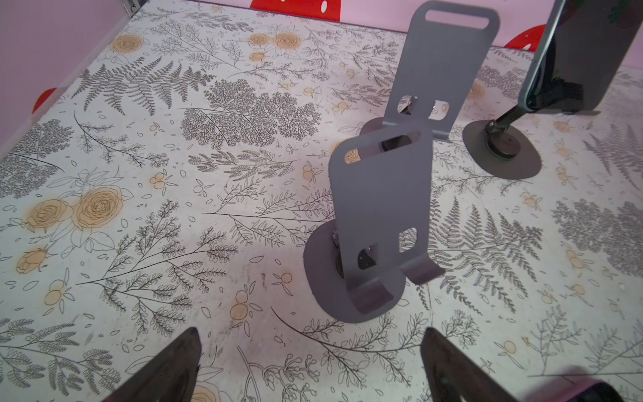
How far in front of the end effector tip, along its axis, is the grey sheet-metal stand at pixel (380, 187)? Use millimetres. 44mm ahead.
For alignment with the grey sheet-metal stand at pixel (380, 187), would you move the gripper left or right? Right!
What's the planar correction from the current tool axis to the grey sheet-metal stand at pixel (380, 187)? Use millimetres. It's 36mm to the right and 47mm up.
